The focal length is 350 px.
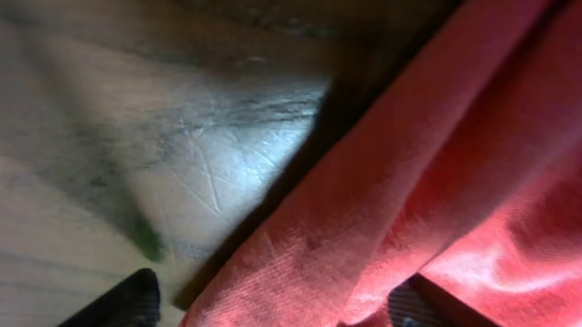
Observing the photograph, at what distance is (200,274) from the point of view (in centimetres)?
10.3

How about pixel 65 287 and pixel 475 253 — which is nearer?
pixel 475 253

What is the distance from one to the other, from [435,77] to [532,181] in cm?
3.6

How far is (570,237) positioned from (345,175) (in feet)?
0.180

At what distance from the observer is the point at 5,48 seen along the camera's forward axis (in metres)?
0.054

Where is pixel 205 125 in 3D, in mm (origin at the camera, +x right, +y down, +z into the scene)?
(-16, -7, 66)

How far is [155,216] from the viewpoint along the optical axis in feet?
0.276

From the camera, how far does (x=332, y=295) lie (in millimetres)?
78

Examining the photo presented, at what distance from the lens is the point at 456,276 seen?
94 mm

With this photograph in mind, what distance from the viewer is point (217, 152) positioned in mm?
71

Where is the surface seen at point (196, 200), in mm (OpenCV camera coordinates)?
(-22, 9, 81)

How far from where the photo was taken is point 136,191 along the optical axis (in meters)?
0.078

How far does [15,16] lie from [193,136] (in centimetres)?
3.3

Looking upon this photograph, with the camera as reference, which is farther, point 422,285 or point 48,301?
point 48,301

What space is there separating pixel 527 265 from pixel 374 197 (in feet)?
0.166

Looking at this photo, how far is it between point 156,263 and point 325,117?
0.068 metres

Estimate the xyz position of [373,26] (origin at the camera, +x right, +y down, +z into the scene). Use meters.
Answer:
(0.013, -0.021, 0.054)

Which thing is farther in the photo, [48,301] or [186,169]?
[48,301]

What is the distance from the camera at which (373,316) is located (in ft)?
0.327

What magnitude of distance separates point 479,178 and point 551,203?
2.3 centimetres

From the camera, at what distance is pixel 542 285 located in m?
0.096

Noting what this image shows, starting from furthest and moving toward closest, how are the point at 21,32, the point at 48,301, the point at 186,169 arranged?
the point at 48,301, the point at 186,169, the point at 21,32

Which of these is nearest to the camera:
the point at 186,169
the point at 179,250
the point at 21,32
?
the point at 21,32
